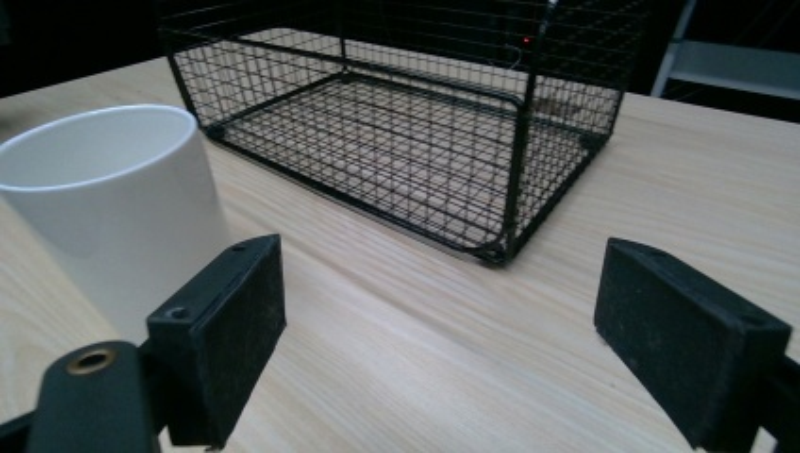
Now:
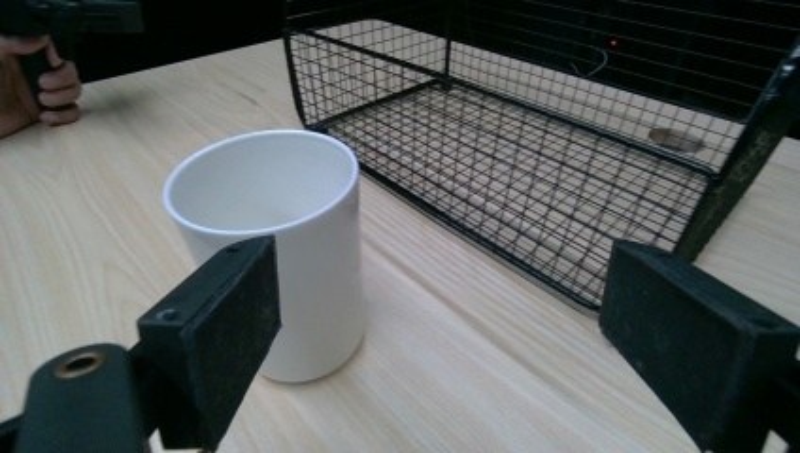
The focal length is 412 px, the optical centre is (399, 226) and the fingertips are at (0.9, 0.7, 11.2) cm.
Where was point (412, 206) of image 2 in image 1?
[304, 187]
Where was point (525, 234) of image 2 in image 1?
[409, 197]
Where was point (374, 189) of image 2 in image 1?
[266, 176]
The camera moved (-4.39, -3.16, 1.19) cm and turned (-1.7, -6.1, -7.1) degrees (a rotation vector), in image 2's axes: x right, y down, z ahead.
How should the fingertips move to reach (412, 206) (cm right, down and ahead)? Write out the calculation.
Same point in image 1: (304, 187)
Lens distortion: small
With the camera's turn undone = (304, 187) rotated by (1.7, 6.1, 7.1) degrees = (355, 167)
Disparity in x = 355 - 412 = -57 px
Pixels from centre = 355 - 399 = -44 px
Depth = (focal length * move right - pixels from centre * move ahead) / disparity = (412 * (-4.39) - (-44) * 1.19) / (-57) = (-1808.68 - (-52.36)) / (-57) = -1756.32 / (-57) = 30.8 cm
Right of the camera = (x - centre x) * depth / focal length = (412 - 399) * 30.8 / 412 = 1.0 cm
Down from the camera = (y - centre y) * depth / focal length = (206 - 226) * 30.8 / 412 = -1.5 cm
Offset = (right, down, depth) - fingertips = (1.0, -1.5, 30.8) - (0.9, 0.7, 11.2) = (0.1, -2.2, 19.6) cm
Between the fingers? no
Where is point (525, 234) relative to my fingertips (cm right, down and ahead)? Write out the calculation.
Same point in image 1: (409, 197)
Lens distortion: small
With the camera's turn undone = (409, 197) rotated by (1.7, 6.1, 7.1) degrees = (457, 189)
Disparity in x = 457 - 525 = -68 px
Pixels from centre = 457 - 399 = 58 px
Depth = (focal length * move right - pixels from centre * move ahead) / disparity = (412 * (-4.39) - 58 * 1.19) / (-68) = (-1808.68 - 69.02) / (-68) = -1877.7 / (-68) = 27.6 cm
Right of the camera = (x - centre x) * depth / focal length = (525 - 399) * 27.6 / 412 = 8.4 cm
Down from the camera = (y - centre y) * depth / focal length = (234 - 226) * 27.6 / 412 = 0.5 cm
Offset = (right, down, depth) - fingertips = (8.4, 0.5, 27.6) - (0.9, 0.7, 11.2) = (7.5, -0.2, 16.4) cm
Between the fingers? no
